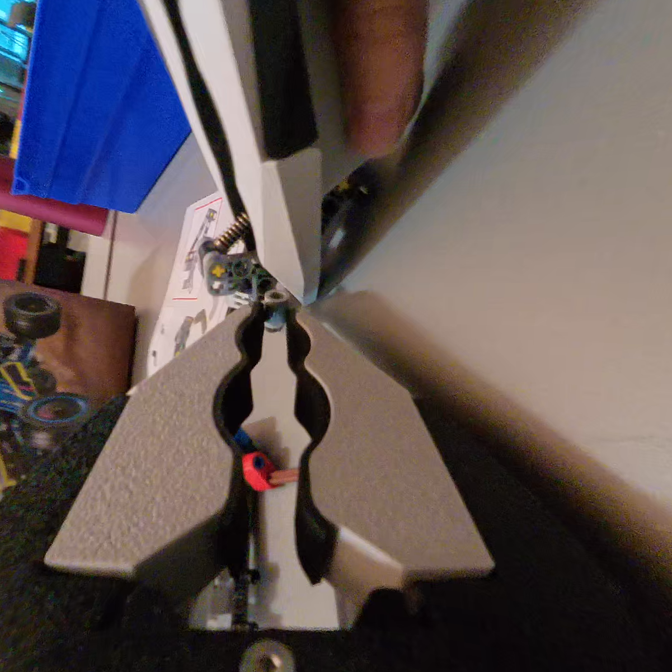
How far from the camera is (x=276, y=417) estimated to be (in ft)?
0.560

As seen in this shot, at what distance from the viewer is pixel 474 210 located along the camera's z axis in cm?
12.1

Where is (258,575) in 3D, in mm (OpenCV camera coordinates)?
(-28, 84, 149)

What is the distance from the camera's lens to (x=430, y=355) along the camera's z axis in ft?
0.402

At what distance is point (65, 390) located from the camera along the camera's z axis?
0.296m

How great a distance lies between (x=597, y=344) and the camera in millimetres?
94

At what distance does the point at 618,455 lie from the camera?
0.287 ft

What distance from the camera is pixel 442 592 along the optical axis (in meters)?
0.062

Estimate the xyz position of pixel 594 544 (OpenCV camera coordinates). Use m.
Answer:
(0.045, 0.038, 0.087)

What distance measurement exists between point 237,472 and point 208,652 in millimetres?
31

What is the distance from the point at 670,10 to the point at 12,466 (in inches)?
13.92

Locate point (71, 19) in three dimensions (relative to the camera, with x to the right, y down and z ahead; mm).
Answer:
(-137, -161, 222)

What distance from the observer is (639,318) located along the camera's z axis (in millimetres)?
90

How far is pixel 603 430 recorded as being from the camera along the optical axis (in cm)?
9.0

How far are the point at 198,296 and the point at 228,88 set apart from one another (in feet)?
0.510
